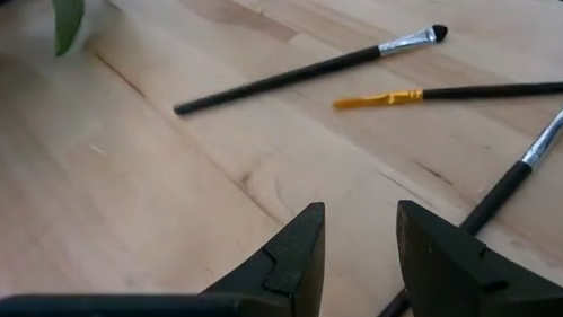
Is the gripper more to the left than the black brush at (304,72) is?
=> No.
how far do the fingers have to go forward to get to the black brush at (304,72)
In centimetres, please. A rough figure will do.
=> 9 centimetres.
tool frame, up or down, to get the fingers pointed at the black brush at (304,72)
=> Up.
